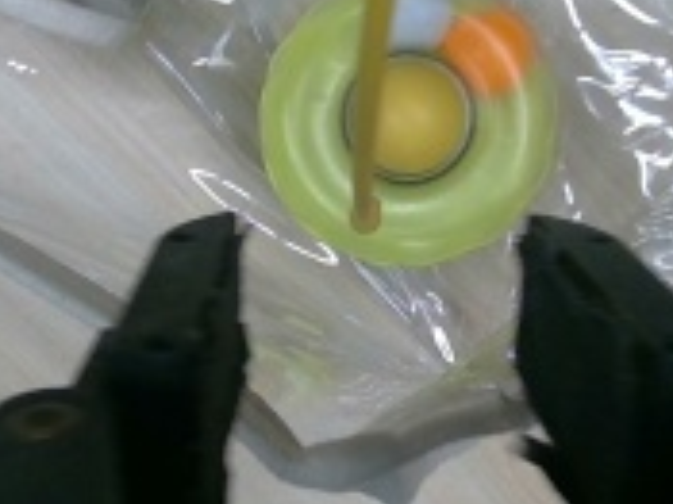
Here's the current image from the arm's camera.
1. Please determine whether the spot at pixel (51, 240) is closer to the camera than the spot at pixel (186, 340). Reply YES or NO.
NO
2. Distance of the spot at pixel (286, 282) relative to the spot at pixel (51, 240)?
The distance is about 8.5cm.
3. What's the camera's distance to the spot at pixel (128, 363)?
Maybe 7.5cm.
4. How far does the spot at pixel (128, 363) sit from the spot at pixel (167, 375)?
About 0.4cm, straight-line.
